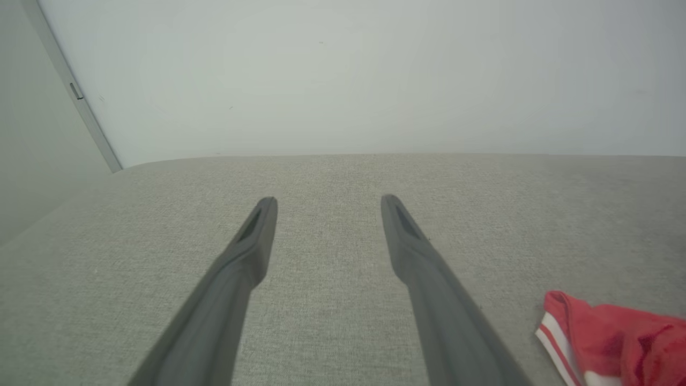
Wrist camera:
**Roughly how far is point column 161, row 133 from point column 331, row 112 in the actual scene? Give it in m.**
0.425 m

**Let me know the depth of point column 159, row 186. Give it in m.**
0.370 m

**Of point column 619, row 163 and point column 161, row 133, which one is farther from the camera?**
Point column 161, row 133

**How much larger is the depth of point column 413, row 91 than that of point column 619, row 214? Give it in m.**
0.274 m

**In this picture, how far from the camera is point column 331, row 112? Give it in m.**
0.577 m

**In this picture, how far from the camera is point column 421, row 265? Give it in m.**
0.073 m

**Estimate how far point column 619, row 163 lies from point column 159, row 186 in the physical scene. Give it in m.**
0.679 m

